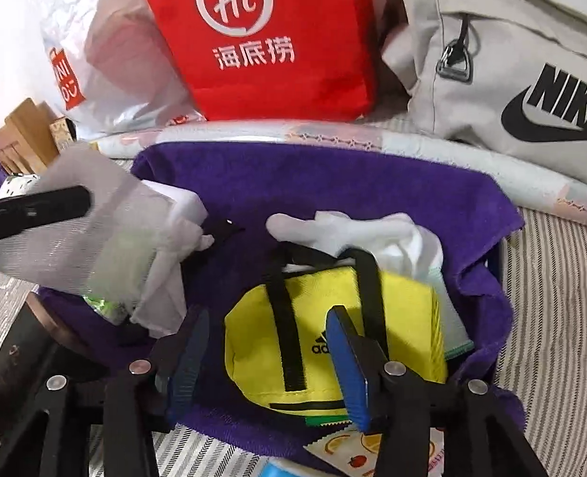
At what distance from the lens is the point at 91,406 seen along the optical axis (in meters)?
0.057

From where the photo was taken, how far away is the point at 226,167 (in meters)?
0.262

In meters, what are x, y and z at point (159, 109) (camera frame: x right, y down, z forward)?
(-0.177, -0.175, 0.333)

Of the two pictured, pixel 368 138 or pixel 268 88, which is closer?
pixel 368 138

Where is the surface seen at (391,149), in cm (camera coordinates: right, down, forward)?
(7.8, -6.9, 21.2)

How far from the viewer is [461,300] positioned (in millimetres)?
159

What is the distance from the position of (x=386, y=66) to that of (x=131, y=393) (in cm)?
33.2

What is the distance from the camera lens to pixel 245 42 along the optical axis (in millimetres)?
247

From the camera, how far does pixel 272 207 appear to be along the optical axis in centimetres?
24.2

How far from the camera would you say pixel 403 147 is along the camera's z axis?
0.210 metres

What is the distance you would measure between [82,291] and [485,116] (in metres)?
0.327

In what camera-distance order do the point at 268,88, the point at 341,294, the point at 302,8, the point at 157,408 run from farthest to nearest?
1. the point at 268,88
2. the point at 302,8
3. the point at 341,294
4. the point at 157,408

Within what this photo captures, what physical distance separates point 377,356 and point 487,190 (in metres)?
0.162

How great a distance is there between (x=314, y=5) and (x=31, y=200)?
0.260 metres

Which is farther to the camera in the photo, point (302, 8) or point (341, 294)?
point (302, 8)

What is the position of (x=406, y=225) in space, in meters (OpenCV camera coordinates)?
(0.067, -0.007, 0.163)

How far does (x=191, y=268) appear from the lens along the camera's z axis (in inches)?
8.66

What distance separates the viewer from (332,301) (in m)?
0.134

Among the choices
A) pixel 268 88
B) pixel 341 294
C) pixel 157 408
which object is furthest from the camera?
pixel 268 88

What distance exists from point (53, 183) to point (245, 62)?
0.762 feet

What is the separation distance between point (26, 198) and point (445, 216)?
0.267 metres

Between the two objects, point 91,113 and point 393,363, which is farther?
point 91,113

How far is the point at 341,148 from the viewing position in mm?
222
